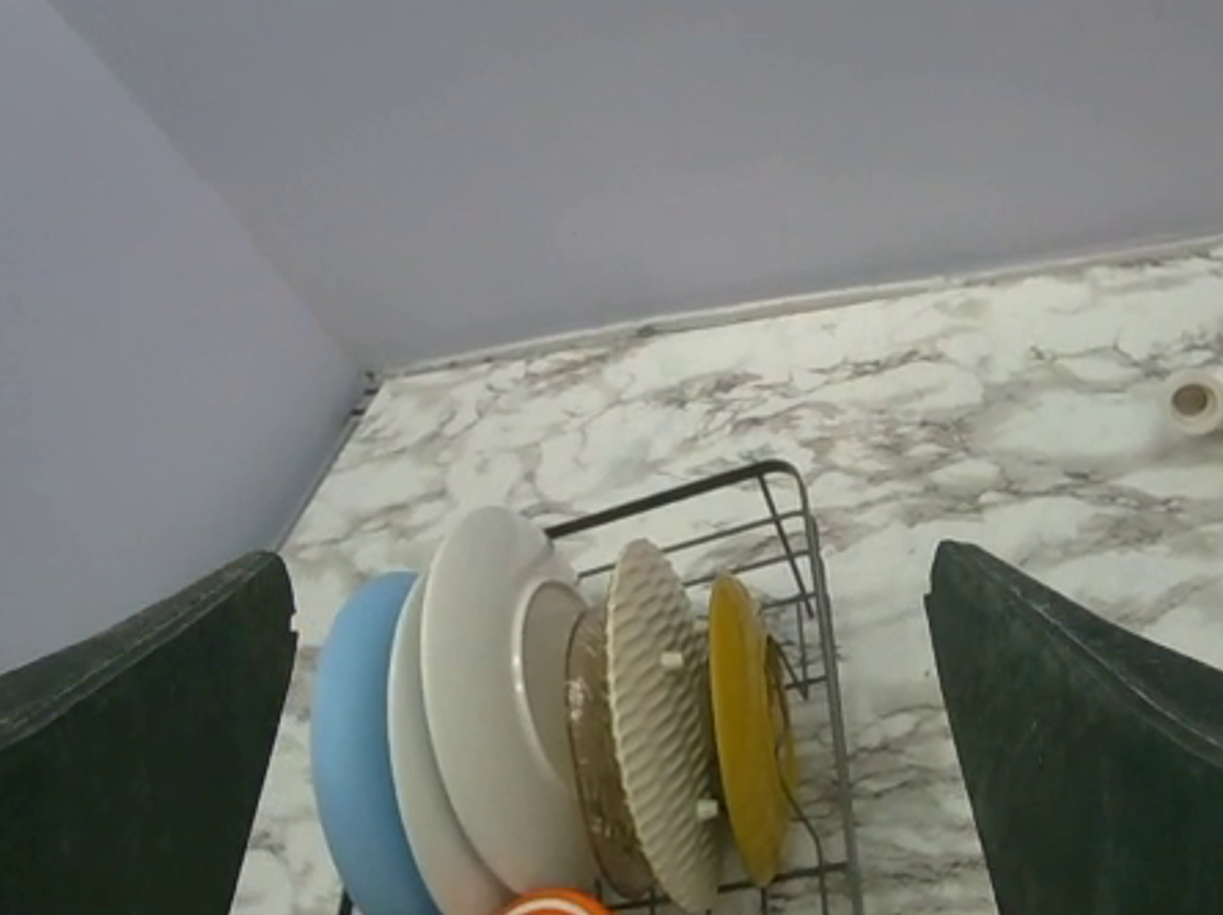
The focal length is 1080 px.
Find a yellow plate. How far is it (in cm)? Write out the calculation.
Pixel: (757, 748)
Endpoints: (728, 574), (774, 873)
Apparent size = sqrt((774 - 728)^2 + (873 - 574)^2) = 303 px
Actual size: about 13.8 cm
Distance = focal length * actual size / apparent size = 1080 * 13.8 / 303 = 49.2 cm
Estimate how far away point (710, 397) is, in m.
0.853
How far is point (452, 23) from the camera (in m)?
0.814
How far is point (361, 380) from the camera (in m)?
1.164
